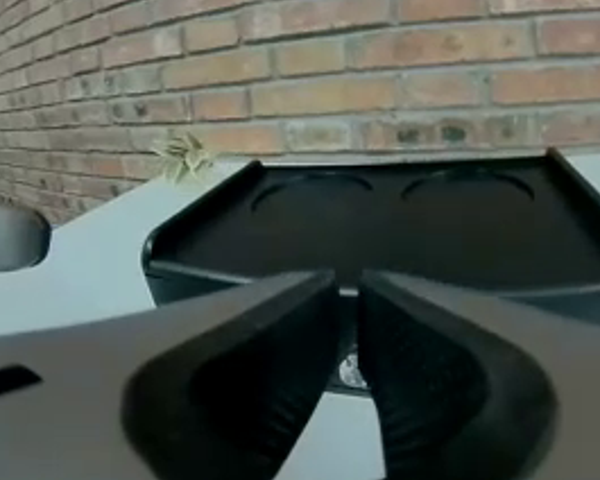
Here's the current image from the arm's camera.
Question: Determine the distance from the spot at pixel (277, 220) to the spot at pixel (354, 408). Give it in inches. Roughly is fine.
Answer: 4

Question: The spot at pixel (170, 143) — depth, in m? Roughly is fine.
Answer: 0.40

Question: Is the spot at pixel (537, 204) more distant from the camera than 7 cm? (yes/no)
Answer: Yes.

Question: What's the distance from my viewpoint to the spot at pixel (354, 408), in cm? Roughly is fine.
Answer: 17

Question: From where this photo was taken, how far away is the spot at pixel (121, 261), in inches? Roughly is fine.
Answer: 13

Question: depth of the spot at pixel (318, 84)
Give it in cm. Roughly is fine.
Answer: 44

